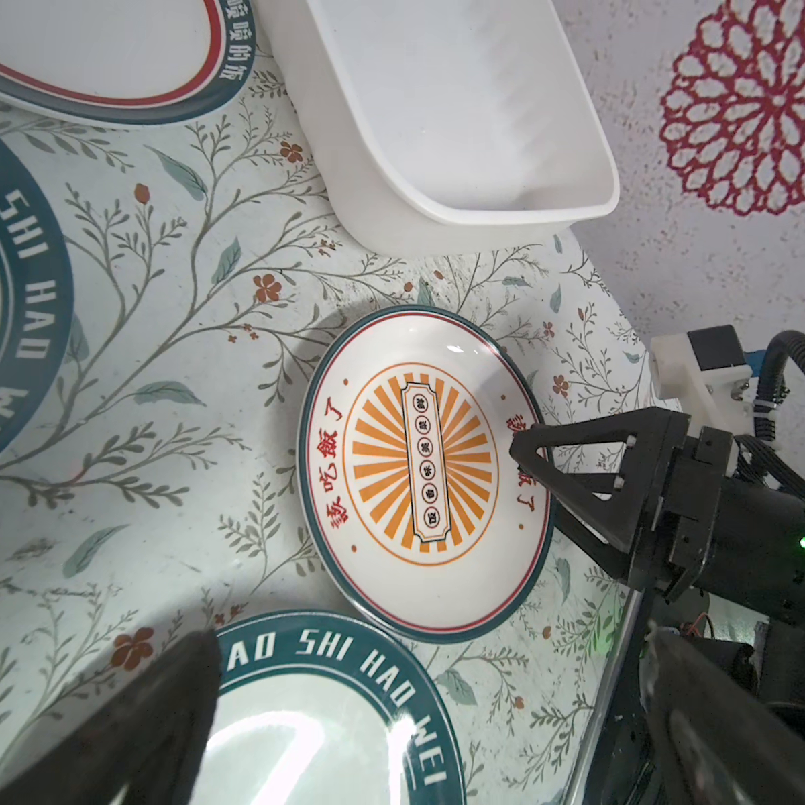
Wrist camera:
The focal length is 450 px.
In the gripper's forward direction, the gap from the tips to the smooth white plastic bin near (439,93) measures 36cm.
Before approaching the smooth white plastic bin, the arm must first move 0cm to the right and 13cm up.
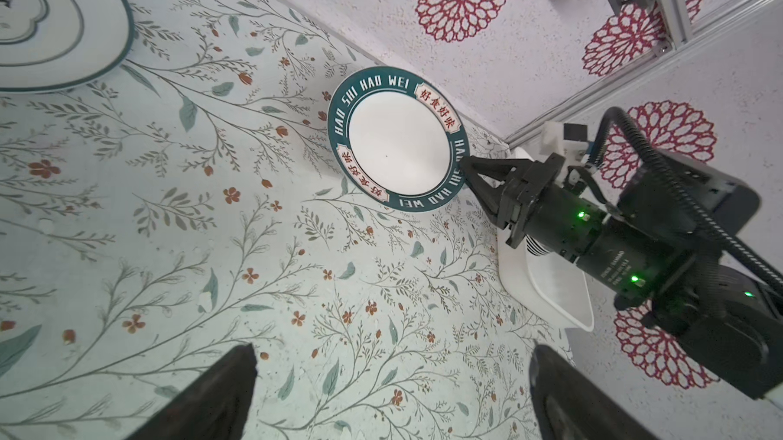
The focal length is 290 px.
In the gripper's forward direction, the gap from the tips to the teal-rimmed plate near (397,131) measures 28cm.
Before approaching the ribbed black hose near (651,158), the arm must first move 19cm to the right and 1cm up.
